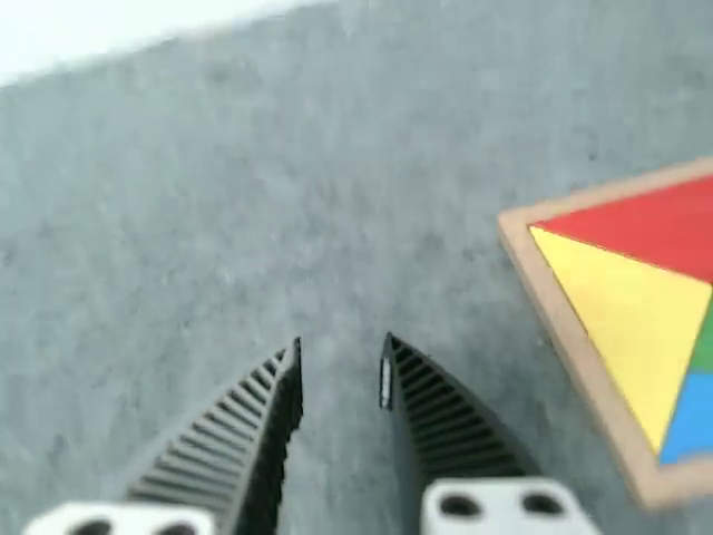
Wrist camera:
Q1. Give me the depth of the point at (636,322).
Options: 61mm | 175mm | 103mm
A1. 175mm

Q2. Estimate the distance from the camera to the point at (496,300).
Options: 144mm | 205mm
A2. 205mm

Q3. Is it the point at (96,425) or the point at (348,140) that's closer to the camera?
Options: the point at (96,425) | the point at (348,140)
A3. the point at (96,425)

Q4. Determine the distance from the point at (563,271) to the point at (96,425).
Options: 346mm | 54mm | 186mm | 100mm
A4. 186mm

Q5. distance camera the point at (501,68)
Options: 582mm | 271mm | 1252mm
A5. 271mm

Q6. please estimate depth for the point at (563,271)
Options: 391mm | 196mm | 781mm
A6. 196mm

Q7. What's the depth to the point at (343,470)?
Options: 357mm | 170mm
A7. 170mm

